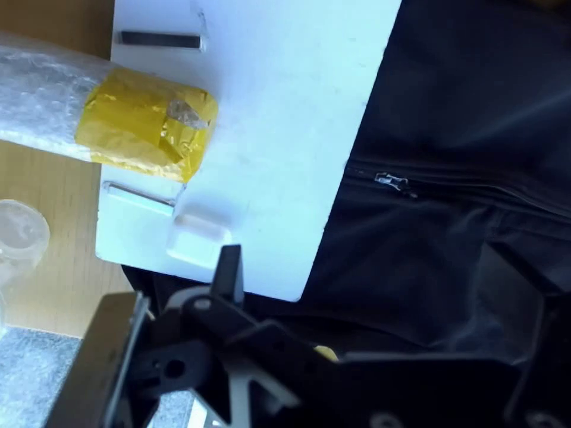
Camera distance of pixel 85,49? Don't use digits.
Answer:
thirty-five centimetres
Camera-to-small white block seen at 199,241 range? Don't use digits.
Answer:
thirty-eight centimetres
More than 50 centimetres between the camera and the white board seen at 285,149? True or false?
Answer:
false
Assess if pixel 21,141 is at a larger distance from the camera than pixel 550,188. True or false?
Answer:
false
